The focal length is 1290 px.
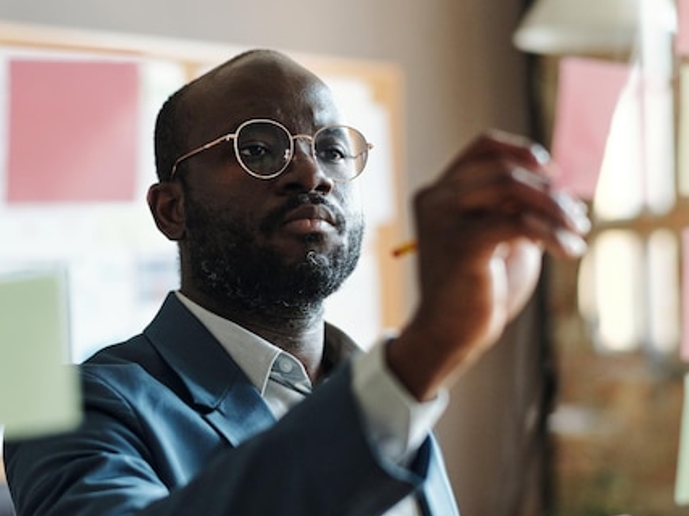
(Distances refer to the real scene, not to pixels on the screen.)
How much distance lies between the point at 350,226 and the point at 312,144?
0.27 ft

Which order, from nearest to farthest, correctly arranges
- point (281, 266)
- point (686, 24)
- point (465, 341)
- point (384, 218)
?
point (465, 341), point (281, 266), point (686, 24), point (384, 218)

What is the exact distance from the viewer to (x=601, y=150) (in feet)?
4.48

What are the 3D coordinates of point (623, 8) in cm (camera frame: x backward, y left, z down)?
(-255, -55, -49)

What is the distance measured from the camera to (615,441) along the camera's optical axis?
382cm

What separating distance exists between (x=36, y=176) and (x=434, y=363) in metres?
0.33

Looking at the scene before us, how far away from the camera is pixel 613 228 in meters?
3.81

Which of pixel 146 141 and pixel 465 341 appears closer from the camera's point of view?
pixel 465 341

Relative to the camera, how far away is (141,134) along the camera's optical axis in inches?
113

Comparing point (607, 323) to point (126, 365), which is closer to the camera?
point (126, 365)

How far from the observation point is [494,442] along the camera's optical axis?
3.91 meters

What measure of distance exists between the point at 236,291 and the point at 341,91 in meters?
2.31

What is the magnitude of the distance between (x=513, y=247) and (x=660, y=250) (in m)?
3.15

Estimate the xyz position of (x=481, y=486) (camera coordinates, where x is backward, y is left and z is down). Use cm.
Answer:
(-386, -41, 68)

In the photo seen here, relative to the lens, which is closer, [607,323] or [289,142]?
[289,142]

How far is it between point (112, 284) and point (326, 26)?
1.02 meters

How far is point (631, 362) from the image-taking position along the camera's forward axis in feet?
12.4

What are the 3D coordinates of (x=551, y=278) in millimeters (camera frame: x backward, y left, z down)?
(-3976, -631, 62)

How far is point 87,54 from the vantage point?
289cm

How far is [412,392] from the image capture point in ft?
2.22

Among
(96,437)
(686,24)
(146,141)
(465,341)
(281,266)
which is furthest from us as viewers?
(146,141)

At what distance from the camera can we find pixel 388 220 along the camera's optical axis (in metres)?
3.54

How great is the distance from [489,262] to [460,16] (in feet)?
10.9
